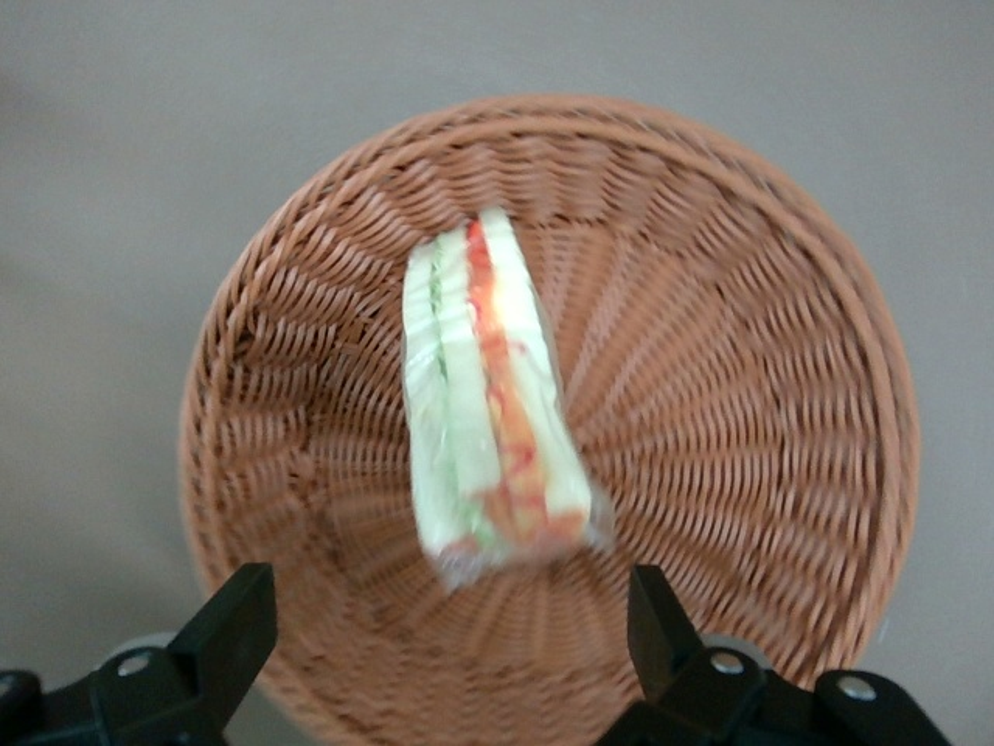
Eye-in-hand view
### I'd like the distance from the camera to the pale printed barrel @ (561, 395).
not in the image

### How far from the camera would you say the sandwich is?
17.8 centimeters

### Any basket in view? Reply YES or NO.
YES

